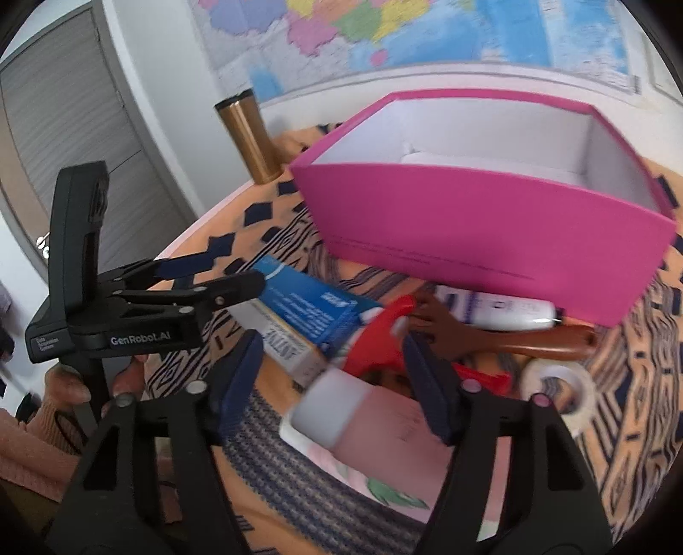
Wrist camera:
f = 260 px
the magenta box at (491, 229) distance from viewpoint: 14 cm
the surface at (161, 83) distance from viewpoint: 73 cm
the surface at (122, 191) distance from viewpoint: 98 cm
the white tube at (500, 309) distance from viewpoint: 15 cm
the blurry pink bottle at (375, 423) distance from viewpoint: 10 cm
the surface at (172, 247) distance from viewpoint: 42 cm
